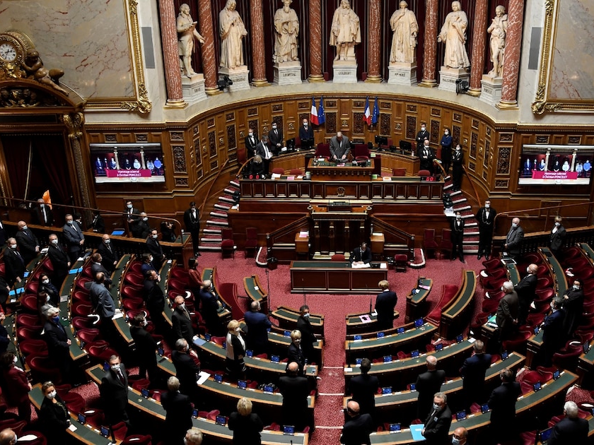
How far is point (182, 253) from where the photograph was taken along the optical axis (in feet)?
58.5

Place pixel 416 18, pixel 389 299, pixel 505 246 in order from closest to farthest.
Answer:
pixel 389 299 → pixel 505 246 → pixel 416 18

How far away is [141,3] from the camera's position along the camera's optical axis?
1873cm

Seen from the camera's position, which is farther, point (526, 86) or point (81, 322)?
point (526, 86)

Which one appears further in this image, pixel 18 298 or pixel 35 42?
pixel 35 42

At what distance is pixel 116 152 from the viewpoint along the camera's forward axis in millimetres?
19856

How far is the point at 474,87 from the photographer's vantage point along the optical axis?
21.8 m

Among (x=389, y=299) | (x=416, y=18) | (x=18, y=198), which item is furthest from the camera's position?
(x=416, y=18)

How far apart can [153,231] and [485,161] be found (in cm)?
1066

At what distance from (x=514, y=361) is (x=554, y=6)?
10.9 meters

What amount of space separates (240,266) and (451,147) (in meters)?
8.61

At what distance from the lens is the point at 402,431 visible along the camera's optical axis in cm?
976

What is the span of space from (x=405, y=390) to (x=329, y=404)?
4.90 ft

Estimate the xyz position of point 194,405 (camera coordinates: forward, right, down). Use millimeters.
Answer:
(11513, -1862, 3345)

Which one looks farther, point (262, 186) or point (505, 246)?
point (262, 186)

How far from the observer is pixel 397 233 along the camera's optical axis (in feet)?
61.9

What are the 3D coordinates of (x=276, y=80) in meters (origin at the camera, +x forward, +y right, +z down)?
(24.95, -0.81, -5.66)

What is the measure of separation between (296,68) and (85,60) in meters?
8.69

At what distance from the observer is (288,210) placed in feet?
64.5

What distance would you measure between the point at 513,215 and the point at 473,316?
18.0 feet

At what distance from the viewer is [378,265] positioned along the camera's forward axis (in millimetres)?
16795

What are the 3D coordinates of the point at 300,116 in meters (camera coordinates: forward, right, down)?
(24.54, 0.17, -4.17)

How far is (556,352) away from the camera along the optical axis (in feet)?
39.5
